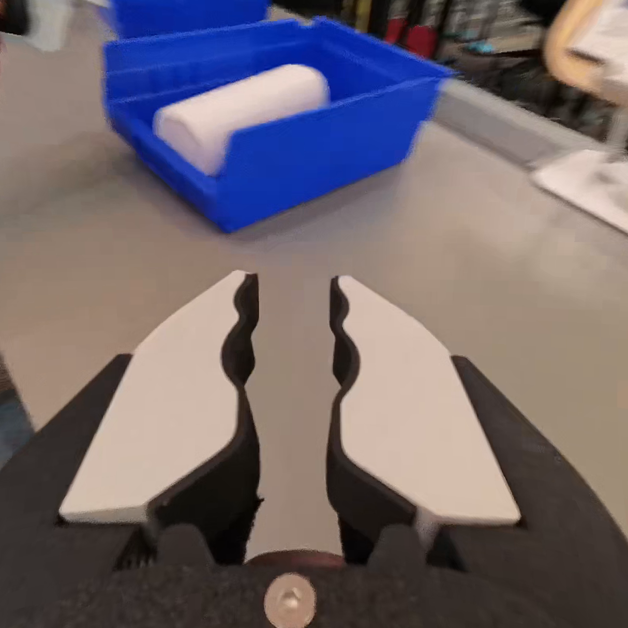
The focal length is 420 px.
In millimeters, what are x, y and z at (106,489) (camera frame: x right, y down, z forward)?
(-33, 27, 63)

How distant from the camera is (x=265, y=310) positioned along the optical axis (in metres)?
0.324

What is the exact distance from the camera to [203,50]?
45.3 centimetres

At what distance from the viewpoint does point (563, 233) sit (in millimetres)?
453

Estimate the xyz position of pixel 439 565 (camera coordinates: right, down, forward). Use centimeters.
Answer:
(1.9, 3.9, 6.5)

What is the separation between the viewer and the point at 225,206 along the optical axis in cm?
34.6

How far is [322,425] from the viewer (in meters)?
0.266

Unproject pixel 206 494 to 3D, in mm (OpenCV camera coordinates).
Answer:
(-17, 29, 66)

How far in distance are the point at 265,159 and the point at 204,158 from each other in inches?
3.18

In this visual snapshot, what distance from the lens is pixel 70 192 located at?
1.290ft

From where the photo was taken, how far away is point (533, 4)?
2.403 metres

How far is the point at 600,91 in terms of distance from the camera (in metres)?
0.416

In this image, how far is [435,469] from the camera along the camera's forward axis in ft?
0.230

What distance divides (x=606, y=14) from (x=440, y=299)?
1.059 ft

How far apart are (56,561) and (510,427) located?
2.98 inches
